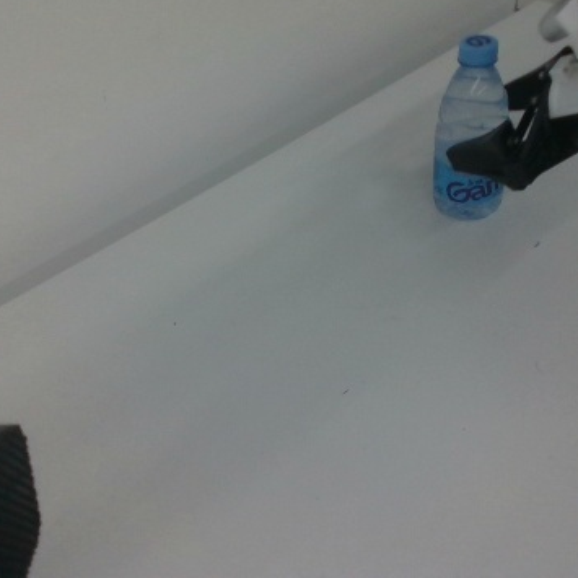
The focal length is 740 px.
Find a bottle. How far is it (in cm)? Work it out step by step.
Pixel: (469, 129)
Edge pixels: (465, 218), (477, 35)
Apparent size = √((477 - 465)² + (218 - 35)²) = 183 px
True size ≈ 15.7 cm
Depth = focal length · true size / apparent size = 740 · 15.7 / 183 = 63.5 cm
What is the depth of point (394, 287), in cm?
62.0
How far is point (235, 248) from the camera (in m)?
0.680
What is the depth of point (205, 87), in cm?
74.5
